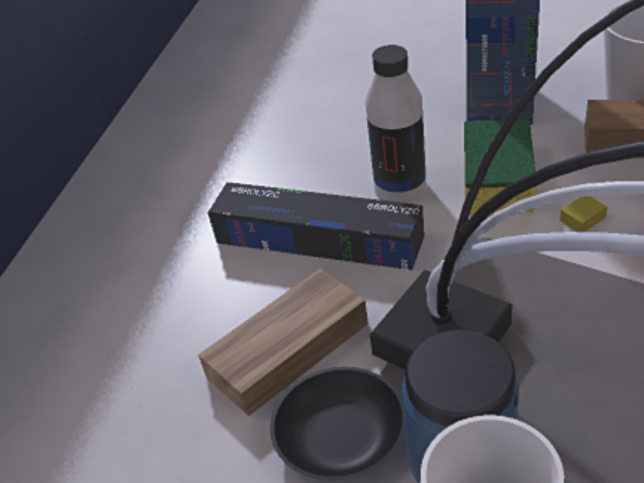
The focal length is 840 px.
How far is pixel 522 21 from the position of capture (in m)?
0.782

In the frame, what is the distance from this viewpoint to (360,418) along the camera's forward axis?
61.2cm

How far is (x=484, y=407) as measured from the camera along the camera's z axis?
19.16 inches

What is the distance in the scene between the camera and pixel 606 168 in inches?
31.18

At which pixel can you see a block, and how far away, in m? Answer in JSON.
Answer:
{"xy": [283, 341], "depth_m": 0.646}

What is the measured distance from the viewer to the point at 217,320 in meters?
0.711

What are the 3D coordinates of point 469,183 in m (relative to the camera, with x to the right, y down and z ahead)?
(0.131, -0.052, 0.744)

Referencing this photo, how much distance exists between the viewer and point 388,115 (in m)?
0.724

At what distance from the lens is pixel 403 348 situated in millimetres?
626

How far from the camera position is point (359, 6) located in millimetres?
1084
